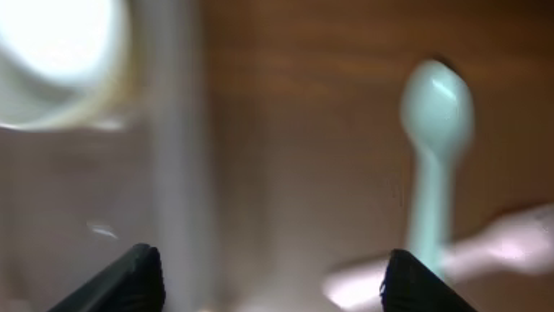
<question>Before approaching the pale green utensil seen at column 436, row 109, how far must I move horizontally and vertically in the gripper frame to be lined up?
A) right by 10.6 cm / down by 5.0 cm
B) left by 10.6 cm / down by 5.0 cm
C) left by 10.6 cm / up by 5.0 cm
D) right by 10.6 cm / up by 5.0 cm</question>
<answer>A)</answer>
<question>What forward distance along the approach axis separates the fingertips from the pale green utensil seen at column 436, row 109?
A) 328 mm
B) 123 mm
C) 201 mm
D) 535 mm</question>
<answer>C)</answer>
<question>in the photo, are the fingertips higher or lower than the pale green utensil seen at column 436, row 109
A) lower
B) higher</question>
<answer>A)</answer>
